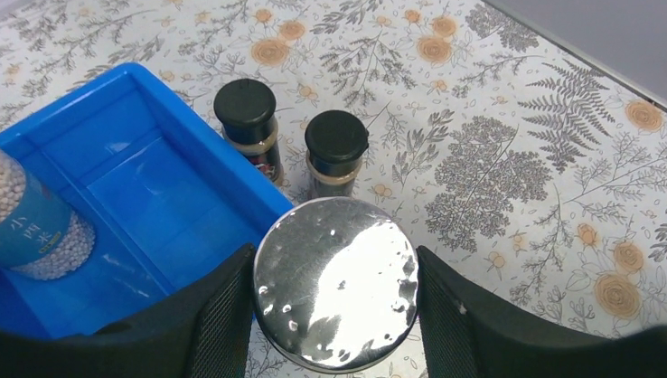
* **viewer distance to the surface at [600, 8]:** 47.1 centimeters
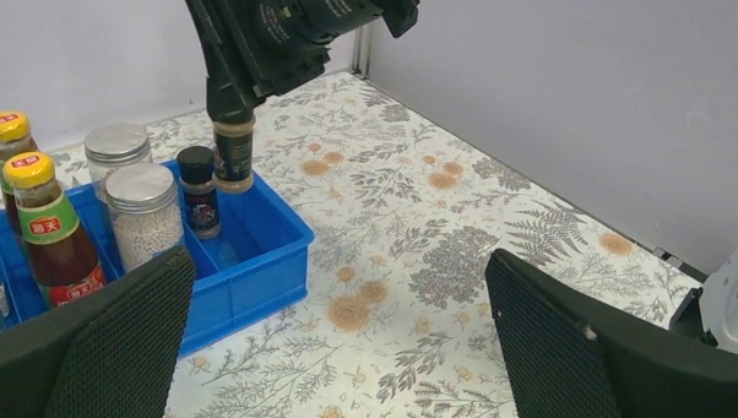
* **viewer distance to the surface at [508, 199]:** 74.1 centimeters
